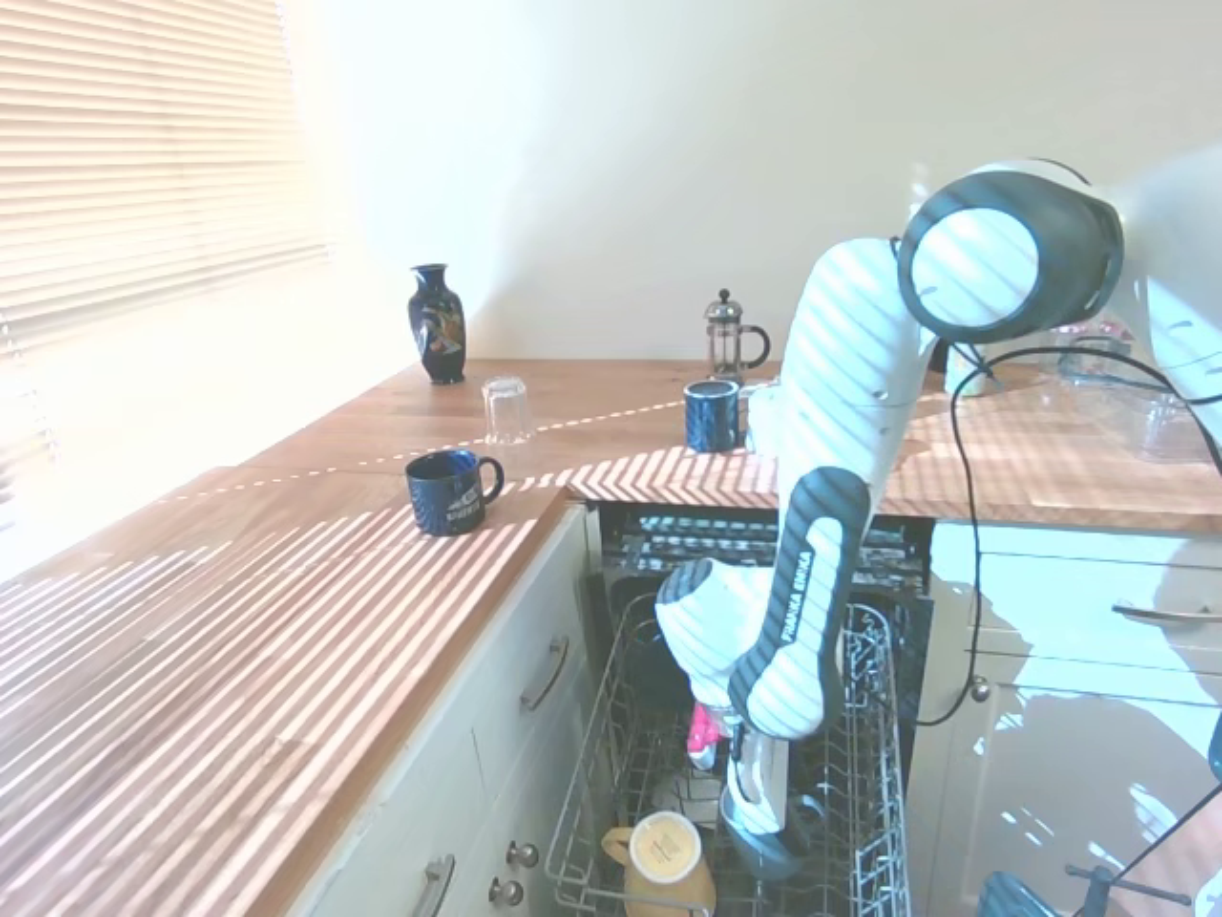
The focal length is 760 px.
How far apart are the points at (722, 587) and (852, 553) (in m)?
0.168
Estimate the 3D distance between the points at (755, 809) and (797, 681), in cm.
19.0
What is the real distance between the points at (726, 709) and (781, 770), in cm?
10.4
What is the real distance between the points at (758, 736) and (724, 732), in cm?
3.5
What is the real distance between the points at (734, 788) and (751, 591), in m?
0.194
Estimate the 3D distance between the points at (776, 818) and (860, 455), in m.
0.385
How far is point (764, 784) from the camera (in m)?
0.744
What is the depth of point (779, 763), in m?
0.803
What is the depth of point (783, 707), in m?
0.642
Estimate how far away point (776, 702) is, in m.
0.643
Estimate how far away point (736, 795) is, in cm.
74.4
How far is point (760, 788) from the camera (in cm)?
73.6
